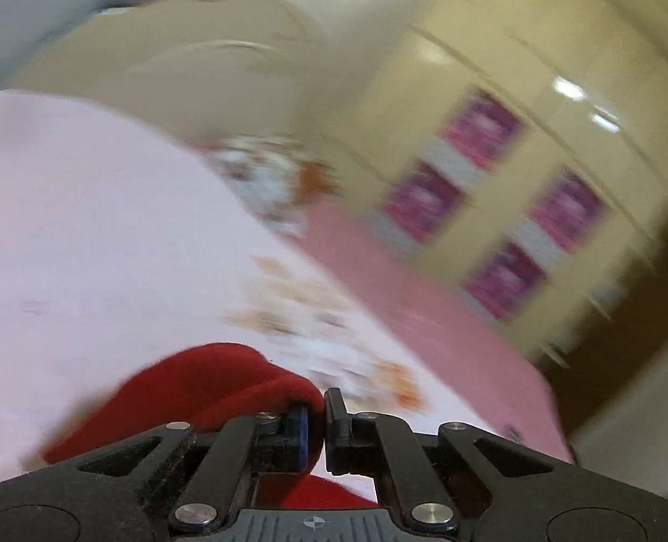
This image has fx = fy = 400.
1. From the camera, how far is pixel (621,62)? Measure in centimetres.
189
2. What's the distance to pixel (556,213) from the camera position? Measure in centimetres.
227
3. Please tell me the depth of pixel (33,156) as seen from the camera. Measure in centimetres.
27
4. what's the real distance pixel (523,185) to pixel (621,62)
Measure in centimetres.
118
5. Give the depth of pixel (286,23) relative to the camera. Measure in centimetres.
127
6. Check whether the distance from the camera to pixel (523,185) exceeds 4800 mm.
Nope
